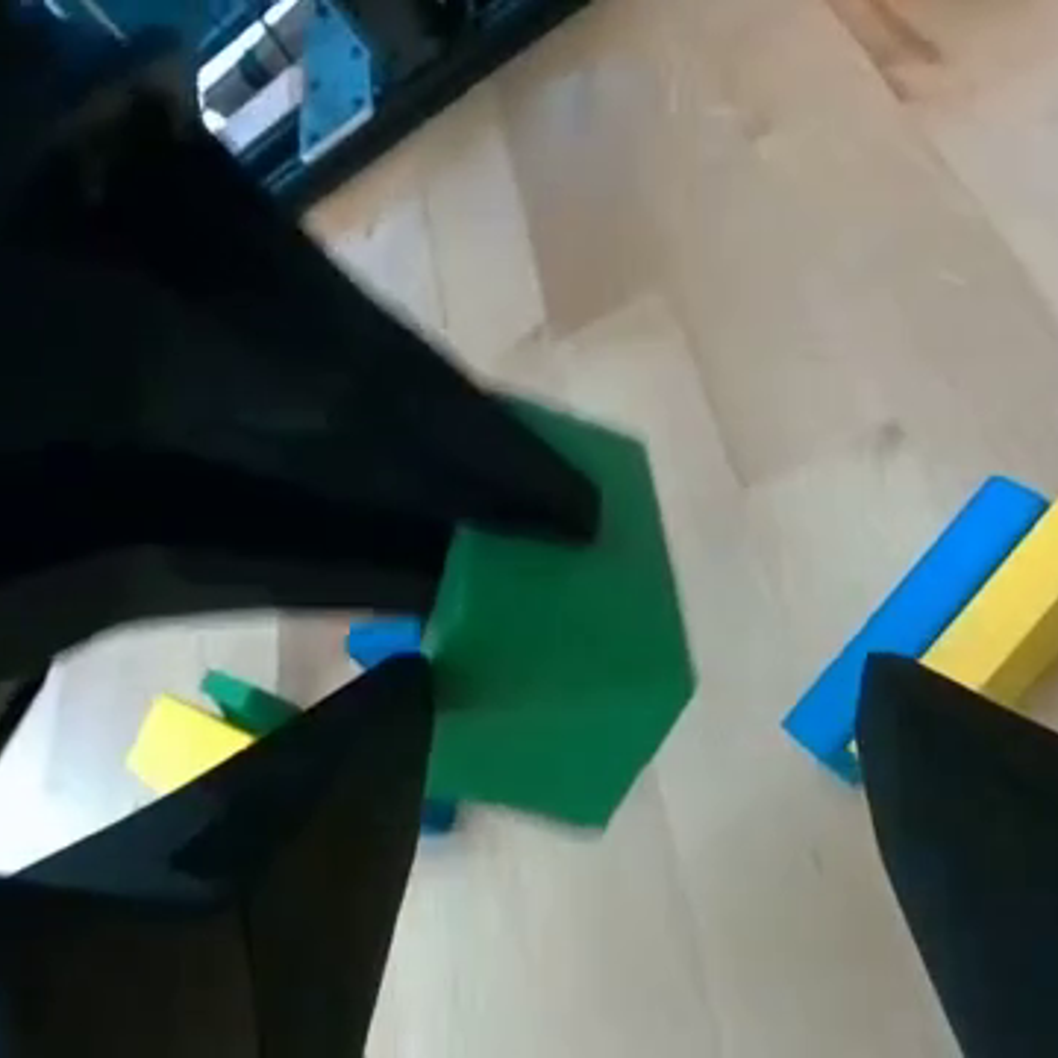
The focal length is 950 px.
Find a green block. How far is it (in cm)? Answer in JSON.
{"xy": [556, 650], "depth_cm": 10.7}
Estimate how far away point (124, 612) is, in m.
0.12
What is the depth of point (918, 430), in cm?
25.5
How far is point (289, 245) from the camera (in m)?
0.12
